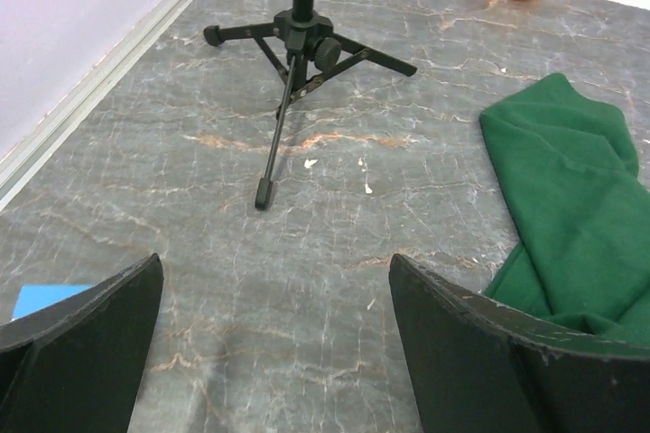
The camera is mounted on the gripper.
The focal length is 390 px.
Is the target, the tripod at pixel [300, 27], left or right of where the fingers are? Right
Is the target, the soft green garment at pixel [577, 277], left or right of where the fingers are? Right
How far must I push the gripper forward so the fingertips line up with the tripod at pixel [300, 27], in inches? About 7.0 in
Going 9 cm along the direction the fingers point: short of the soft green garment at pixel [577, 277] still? No
